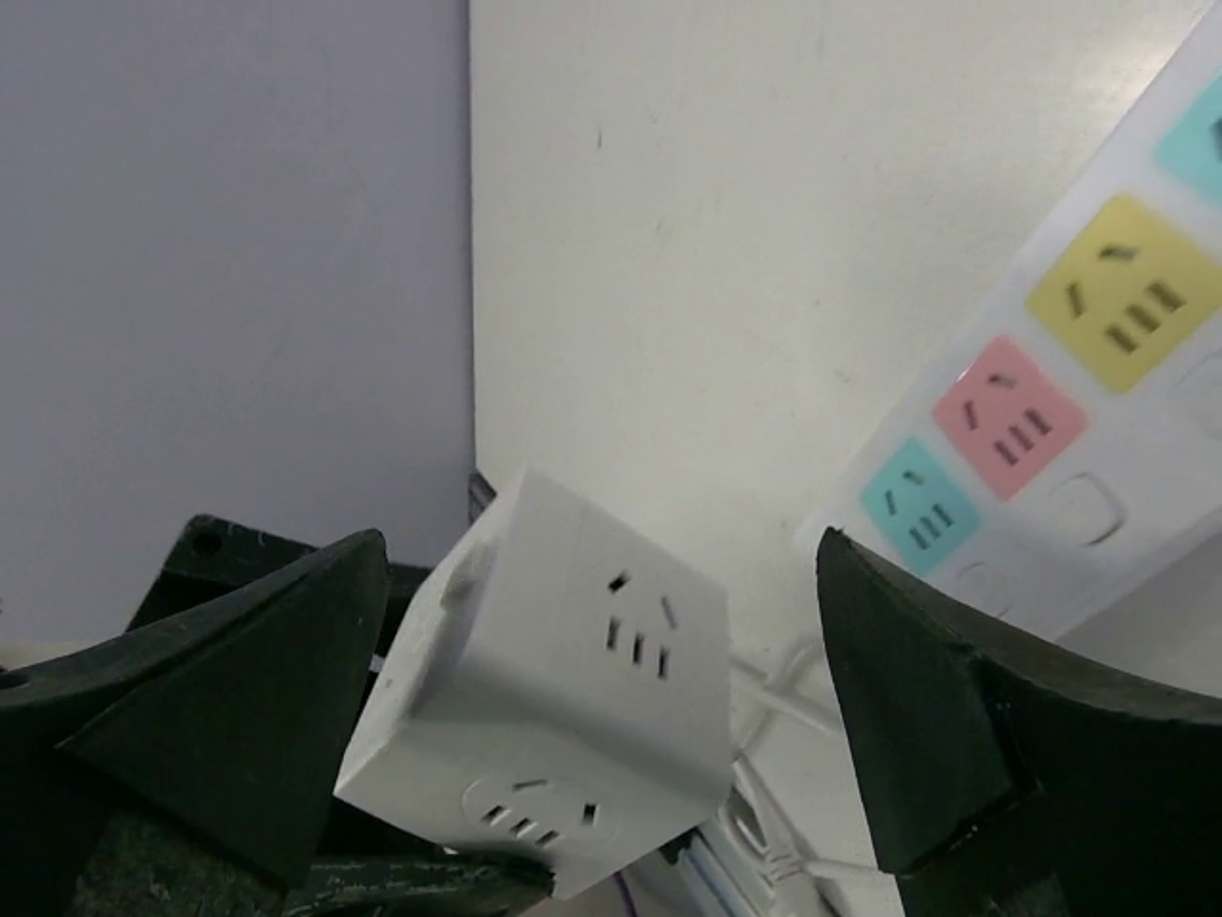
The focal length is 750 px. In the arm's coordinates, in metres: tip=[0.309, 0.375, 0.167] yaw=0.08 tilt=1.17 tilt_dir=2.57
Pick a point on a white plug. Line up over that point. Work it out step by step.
White plug: pixel (545, 721)
Where the gripper would land: (599, 547)
Offset right in the picture ≈ 0.020 m (measured in the arm's xy plane; from this camera angle, the point appears left of the landing spot)
Offset up in the picture ≈ -0.021 m
Picture right, in the arm's axes = (cos(yaw), sin(yaw)) = (cos(0.08), sin(0.08)) = (0.997, 0.080)
Picture up, in the arm's axes = (-sin(yaw), cos(yaw)) = (-0.080, 0.997)
Move = offset right · picture right + offset up · picture up = 0.020 · (0.997, 0.080) + (-0.021) · (-0.080, 0.997) = (0.022, -0.019) m
Goal = tip + move = (0.309, 0.375) + (0.022, -0.019) = (0.331, 0.356) m
Distance to move = √(0.022² + (-0.019)²) = 0.029 m
Lined up to begin with (within 0.02 m)? 0.029 ≥ 0.02, so no
